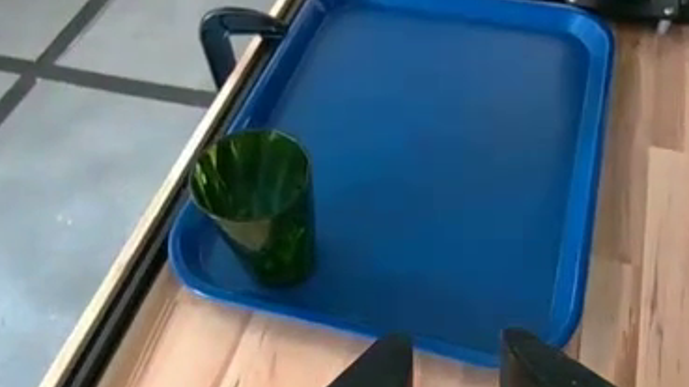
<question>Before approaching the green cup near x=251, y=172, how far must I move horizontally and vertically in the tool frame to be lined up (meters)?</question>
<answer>0.136m left, 0.049m down</answer>
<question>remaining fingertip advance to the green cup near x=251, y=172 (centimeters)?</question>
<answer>37.5cm</answer>
